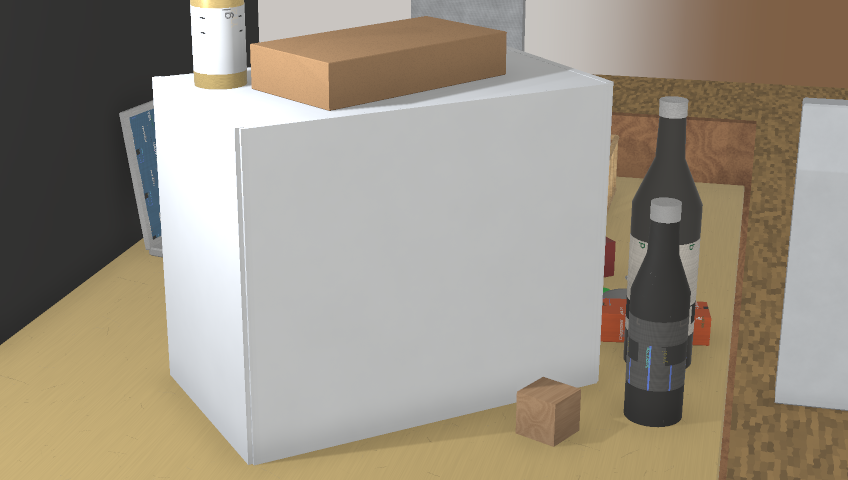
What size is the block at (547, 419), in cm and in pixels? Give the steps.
Real size ≈ 6.6 cm
Opposite edges: (546, 443), (549, 379)
Size in the image = √((549 - 546)² + (443 - 379)²) = 64 px
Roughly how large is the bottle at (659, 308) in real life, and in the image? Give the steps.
Real size ≈ 23.6 cm
Opposite edges: (652, 426), (666, 198)
Size in the image = √((666 - 652)² + (426 - 198)²) = 228 px
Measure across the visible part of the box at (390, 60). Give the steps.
Real size ≈ 26.5 cm
Opposite edges: (251, 83), (506, 42)
Size in the image = √((506 - 251)² + (83 - 42)²) = 258 px
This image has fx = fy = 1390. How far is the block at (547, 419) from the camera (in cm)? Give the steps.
Distance from the camera = focal length · real size / size in the image = 1390 · 6.6 / 64 = 143.3 cm
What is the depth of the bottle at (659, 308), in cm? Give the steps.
Distance from the camera = focal length · real size / size in the image = 1390 · 23.6 / 228 = 143.9 cm
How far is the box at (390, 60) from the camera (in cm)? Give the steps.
Distance from the camera = focal length · real size / size in the image = 1390 · 26.5 / 258 = 142.8 cm
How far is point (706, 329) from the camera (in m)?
1.607
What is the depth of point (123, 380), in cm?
151.8
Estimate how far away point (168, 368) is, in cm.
154.8
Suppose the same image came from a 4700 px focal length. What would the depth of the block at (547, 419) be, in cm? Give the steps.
Distance from the camera = focal length · real size / size in the image = 4700 · 6.6 / 64 = 484.7 cm
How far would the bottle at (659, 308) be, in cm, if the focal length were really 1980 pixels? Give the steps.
Distance from the camera = focal length · real size / size in the image = 1980 · 23.6 / 228 = 204.9 cm
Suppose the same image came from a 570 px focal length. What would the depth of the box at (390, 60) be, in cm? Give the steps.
Distance from the camera = focal length · real size / size in the image = 570 · 26.5 / 258 = 58.5 cm
